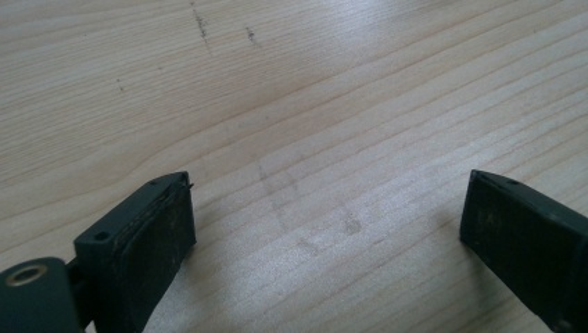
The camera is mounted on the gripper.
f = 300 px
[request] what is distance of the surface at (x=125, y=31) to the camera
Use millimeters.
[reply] 152 mm
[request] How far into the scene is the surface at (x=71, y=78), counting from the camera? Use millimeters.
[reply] 140 mm
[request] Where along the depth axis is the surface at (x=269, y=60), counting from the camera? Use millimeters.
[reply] 137 mm
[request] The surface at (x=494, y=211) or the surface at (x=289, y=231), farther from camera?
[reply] The surface at (x=289, y=231)
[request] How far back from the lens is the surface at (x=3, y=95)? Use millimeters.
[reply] 138 mm
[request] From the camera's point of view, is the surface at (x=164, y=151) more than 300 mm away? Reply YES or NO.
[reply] NO
